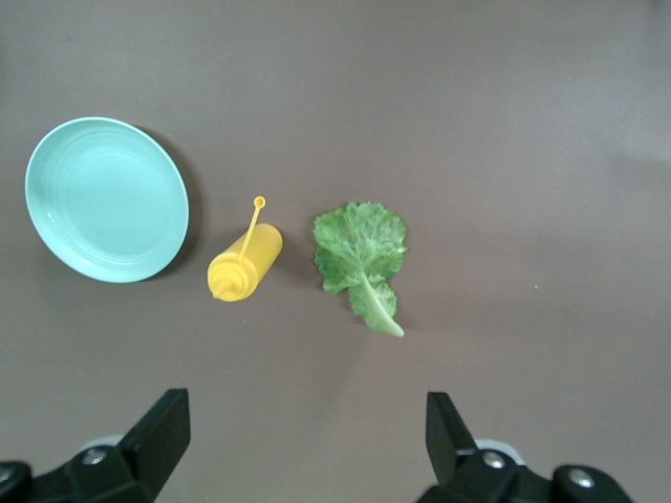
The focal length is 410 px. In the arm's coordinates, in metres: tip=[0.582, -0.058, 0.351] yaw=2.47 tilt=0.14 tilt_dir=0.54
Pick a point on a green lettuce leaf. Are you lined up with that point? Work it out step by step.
Green lettuce leaf: pixel (360, 238)
Going straight down, the gripper lands at: (339, 235)
Offset right in the picture ≈ 0.025 m
Offset up in the picture ≈ -0.004 m
Picture right, in the arm's axes = (cos(yaw), sin(yaw)) = (cos(2.47), sin(2.47)) = (-0.783, 0.622)
Picture up, in the arm's axes = (-sin(yaw), cos(yaw)) = (-0.622, -0.783)
Move = offset right * picture right + offset up * picture up = 0.025 * (-0.783, 0.622) + (-0.004) * (-0.622, -0.783) = (-0.017, 0.019) m
New position = tip + move = (0.582, -0.058) + (-0.017, 0.019) = (0.565, -0.039) m
Distance to move = sqrt((-0.017)^2 + 0.019^2) = 0.025 m
Lined up (within 0.02 m)? 0.025 >= 0.02, so no
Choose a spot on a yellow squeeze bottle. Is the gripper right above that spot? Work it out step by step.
Yellow squeeze bottle: pixel (236, 271)
Going straight down, the gripper lands at: (339, 235)
Offset right in the picture ≈ -0.089 m
Offset up in the picture ≈ -0.005 m
Picture right, in the arm's axes = (cos(yaw), sin(yaw)) = (cos(2.47), sin(2.47)) = (-0.783, 0.622)
Picture up, in the arm's axes = (-sin(yaw), cos(yaw)) = (-0.622, -0.783)
Move = offset right * picture right + offset up * picture up = -0.089 * (-0.783, 0.622) + (-0.005) * (-0.622, -0.783) = (0.073, -0.051) m
New position = tip + move = (0.582, -0.058) + (0.073, -0.051) = (0.655, -0.109) m
Distance to move = sqrt(0.073^2 + (-0.051)^2) = 0.089 m
Lined up (within 0.02 m)? 0.089 >= 0.02, so no
